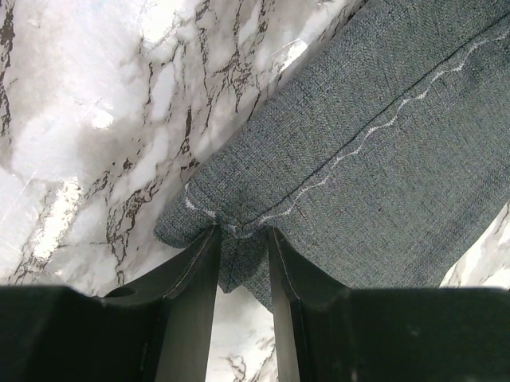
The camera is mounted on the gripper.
Relative to the gripper, the stitched grey cloth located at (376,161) is on the right.
Looking through the camera, the stitched grey cloth is about 16.4 cm away.
